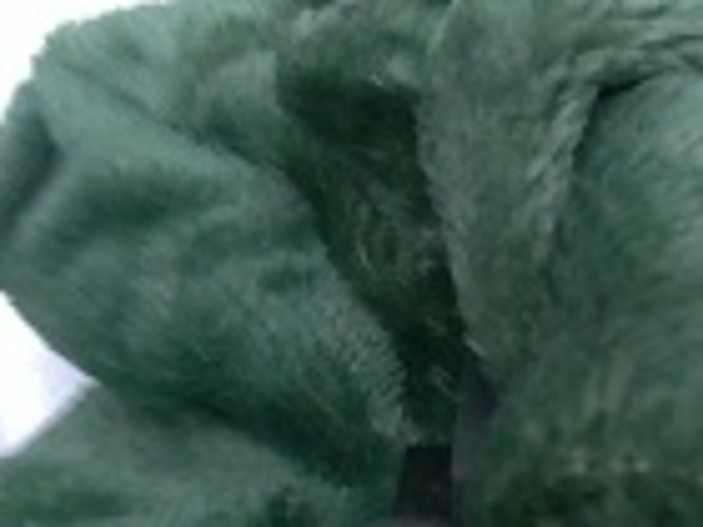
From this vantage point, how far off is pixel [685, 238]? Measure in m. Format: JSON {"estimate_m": 0.072}
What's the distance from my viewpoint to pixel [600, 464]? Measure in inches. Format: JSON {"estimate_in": 2.6}
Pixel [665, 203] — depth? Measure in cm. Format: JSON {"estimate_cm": 7.3}
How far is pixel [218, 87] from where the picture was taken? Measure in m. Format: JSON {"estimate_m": 0.146}
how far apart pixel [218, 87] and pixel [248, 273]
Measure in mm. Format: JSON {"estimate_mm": 29}
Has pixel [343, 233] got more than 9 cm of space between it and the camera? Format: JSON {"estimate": true}
